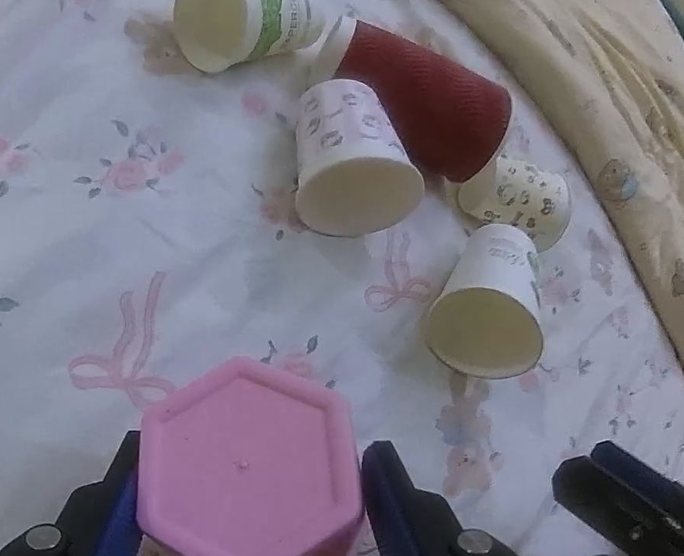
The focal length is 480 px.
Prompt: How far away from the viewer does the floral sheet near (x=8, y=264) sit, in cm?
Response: 16.8 cm

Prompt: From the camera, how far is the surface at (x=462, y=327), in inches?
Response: 10.5 in

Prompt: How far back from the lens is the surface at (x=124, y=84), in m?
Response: 0.237 m

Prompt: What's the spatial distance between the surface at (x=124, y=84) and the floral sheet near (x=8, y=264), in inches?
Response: 5.0 in

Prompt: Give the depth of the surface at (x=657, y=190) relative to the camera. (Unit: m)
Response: 0.465 m

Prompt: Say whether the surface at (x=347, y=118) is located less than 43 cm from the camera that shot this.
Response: yes

